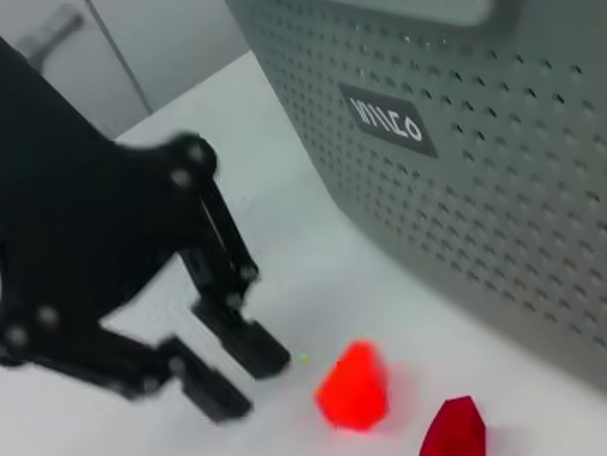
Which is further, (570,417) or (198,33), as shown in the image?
(198,33)

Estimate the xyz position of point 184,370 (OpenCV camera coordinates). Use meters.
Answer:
(-0.043, 0.052, 0.383)

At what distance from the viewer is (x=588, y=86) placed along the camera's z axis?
249 millimetres

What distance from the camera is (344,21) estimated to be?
0.336m

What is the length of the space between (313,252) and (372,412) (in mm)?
132

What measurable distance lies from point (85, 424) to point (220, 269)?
0.140 m

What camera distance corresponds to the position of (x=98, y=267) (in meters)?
0.341

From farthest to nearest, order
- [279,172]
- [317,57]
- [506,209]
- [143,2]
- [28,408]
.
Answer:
[143,2]
[279,172]
[28,408]
[317,57]
[506,209]

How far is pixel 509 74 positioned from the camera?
27.3 centimetres

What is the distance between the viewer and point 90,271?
1.114ft

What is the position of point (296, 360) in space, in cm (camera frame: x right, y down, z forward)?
(-0.3, 5.7, 45.2)

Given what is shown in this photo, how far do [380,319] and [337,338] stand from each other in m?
0.020

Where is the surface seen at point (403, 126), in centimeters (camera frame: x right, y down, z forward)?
(3.4, -3.4, 35.2)

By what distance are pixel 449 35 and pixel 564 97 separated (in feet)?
0.130

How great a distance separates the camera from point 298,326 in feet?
1.544

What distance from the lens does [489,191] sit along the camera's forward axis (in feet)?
1.074

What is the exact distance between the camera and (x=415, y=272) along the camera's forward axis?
44.6 cm

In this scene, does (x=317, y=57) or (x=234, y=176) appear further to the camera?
(x=234, y=176)

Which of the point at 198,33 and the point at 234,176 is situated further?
the point at 198,33

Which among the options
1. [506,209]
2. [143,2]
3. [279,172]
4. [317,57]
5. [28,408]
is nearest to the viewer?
[506,209]

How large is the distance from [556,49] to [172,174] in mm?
151

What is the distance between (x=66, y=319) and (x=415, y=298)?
16.8cm

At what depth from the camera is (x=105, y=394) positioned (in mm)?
494
